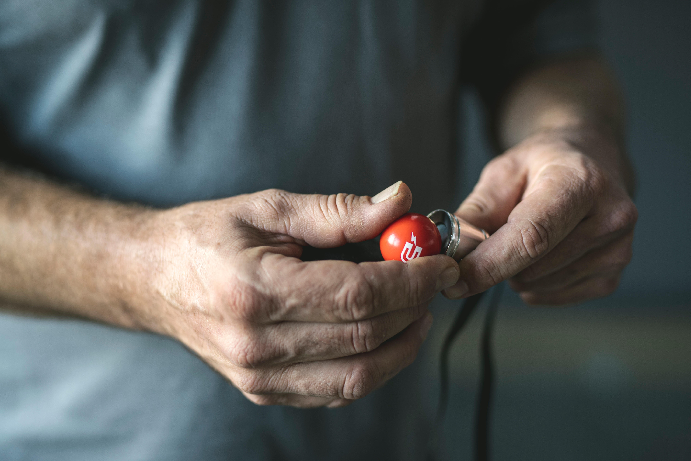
the red ball at pixel 410,238 broader than 6 cm
A: No
B: Yes
A
At what distance from the camera does the red ball at pixel 410,238 appear?
A: 50.0 cm
B: 23.8 cm
B
